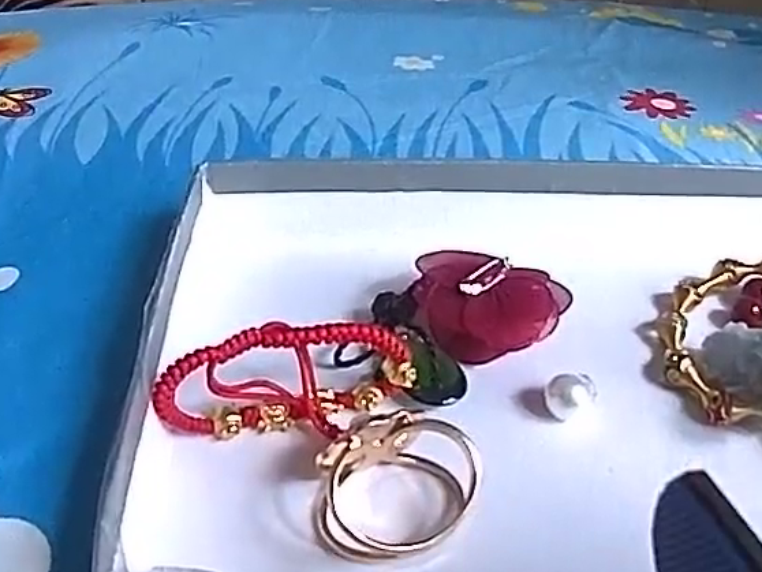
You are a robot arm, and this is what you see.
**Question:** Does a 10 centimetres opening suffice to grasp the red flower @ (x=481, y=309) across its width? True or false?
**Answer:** True

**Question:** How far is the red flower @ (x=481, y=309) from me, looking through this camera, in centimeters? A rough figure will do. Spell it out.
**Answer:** Twenty-five centimetres

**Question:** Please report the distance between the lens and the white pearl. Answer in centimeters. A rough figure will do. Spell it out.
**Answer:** Twenty-three centimetres

